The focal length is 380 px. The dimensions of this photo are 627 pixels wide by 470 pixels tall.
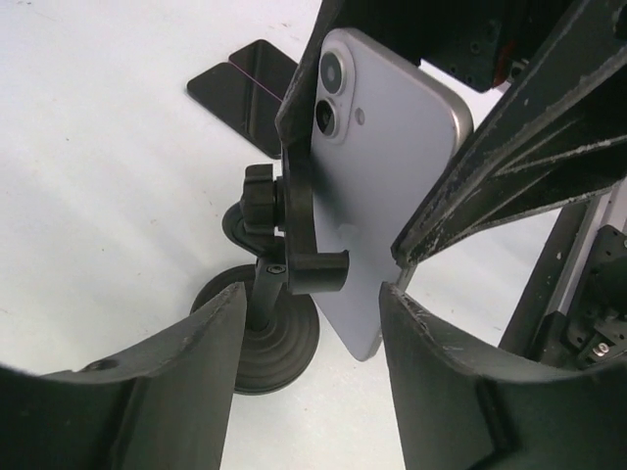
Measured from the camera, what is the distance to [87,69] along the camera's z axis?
0.437 m

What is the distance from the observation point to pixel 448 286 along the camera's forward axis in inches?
16.04

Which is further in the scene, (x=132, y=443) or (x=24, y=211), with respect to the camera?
(x=24, y=211)

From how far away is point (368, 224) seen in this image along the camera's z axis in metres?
0.153

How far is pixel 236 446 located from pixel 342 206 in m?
0.231

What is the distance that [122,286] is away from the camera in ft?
1.092

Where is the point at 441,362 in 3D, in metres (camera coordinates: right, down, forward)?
(0.024, 0.024, 0.074)

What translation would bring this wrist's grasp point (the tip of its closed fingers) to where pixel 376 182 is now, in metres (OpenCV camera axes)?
(0.024, -0.038, -0.009)

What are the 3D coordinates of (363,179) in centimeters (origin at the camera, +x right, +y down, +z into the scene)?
(1.8, -2.2, 14.6)

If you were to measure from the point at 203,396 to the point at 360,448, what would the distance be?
0.270 meters

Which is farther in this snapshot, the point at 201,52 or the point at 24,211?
the point at 201,52

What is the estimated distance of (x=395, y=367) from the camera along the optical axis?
11.6 centimetres

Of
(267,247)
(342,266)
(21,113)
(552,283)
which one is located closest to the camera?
(342,266)

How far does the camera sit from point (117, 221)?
14.13 inches

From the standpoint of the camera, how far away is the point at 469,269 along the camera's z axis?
0.424m

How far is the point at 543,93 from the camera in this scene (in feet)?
0.308

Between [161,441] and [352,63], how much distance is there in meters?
0.121

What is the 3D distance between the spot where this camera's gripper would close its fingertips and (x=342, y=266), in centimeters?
1.5

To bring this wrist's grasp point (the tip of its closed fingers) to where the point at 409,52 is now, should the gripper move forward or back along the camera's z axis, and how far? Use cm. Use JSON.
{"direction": "forward", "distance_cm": 2.4}

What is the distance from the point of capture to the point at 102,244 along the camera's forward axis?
13.62 inches

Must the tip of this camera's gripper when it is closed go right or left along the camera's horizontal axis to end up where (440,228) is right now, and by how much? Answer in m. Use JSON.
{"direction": "right", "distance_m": 0.040}

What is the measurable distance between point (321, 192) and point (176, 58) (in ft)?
1.326

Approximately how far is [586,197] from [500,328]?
0.305 metres

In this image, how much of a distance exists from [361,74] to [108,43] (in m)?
0.467

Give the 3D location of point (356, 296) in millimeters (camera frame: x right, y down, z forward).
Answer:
(18, 27, 180)

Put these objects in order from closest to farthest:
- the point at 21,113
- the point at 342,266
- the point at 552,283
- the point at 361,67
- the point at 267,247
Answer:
the point at 361,67, the point at 342,266, the point at 267,247, the point at 21,113, the point at 552,283

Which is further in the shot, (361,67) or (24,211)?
(24,211)
